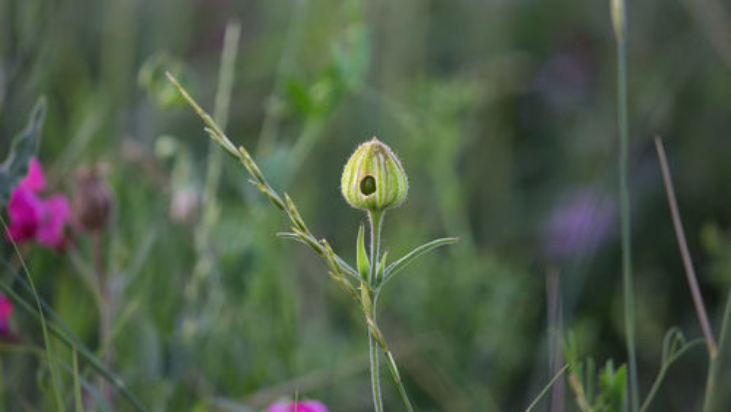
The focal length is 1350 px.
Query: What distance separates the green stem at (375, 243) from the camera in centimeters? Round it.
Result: about 31 centimeters
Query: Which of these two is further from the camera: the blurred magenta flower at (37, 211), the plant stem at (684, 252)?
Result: the blurred magenta flower
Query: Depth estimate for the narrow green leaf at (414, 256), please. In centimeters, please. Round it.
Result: about 30 centimeters
